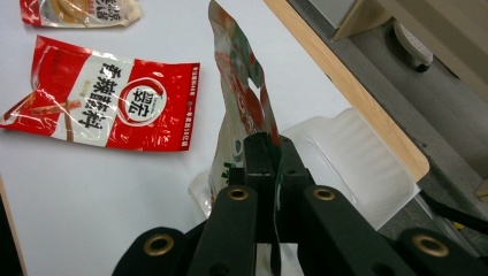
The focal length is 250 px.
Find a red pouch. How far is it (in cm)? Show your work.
Location: (107, 100)
Edge pixels: (33, 84), (194, 112)
Size in pixels = √((194 - 33)² + (112 - 84)²) = 163 px
Physical size ≈ 19.9 cm
Distance = focal length · physical size / size in pixels = 250 · 19.9 / 163 = 30.5 cm
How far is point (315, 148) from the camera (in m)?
0.382
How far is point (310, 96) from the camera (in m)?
0.438
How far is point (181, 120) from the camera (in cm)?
33.5
